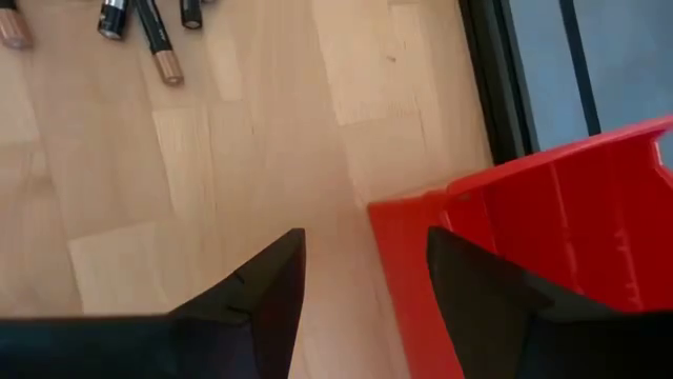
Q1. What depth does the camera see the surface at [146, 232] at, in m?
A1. 0.166 m

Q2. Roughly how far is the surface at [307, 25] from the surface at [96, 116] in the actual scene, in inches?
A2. 4.7 in

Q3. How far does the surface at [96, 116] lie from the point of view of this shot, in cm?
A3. 16.1 cm

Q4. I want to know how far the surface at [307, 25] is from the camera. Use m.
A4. 0.192 m

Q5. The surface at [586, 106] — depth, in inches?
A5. 54.6 in

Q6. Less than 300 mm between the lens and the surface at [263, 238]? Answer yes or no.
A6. yes

